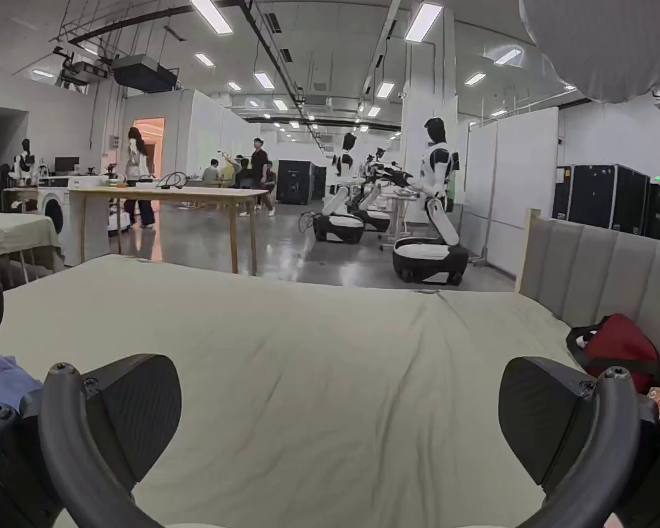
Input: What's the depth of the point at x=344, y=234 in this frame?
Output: ~390.6cm.
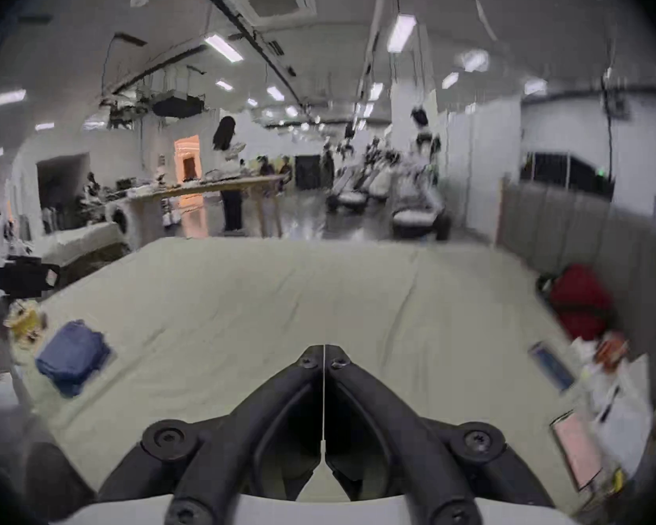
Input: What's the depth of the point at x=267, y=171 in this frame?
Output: ~600.8cm.
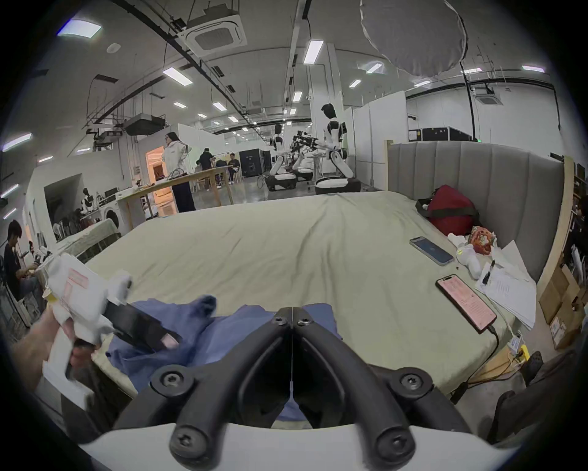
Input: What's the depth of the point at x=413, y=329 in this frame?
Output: ~22.0cm.
